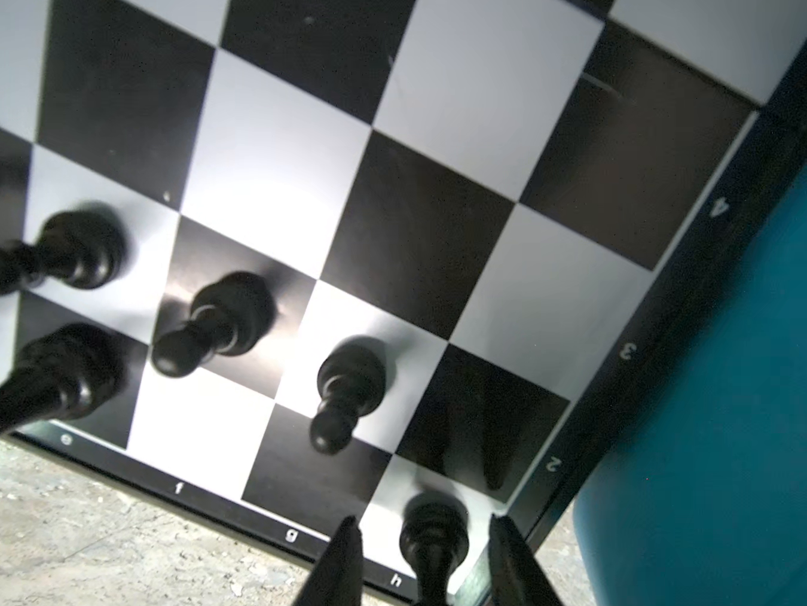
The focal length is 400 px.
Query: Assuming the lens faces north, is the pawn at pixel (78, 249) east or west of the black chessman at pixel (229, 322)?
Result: west
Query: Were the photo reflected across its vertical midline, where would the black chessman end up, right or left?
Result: right
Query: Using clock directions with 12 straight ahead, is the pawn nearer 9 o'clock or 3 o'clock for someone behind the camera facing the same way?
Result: 9 o'clock
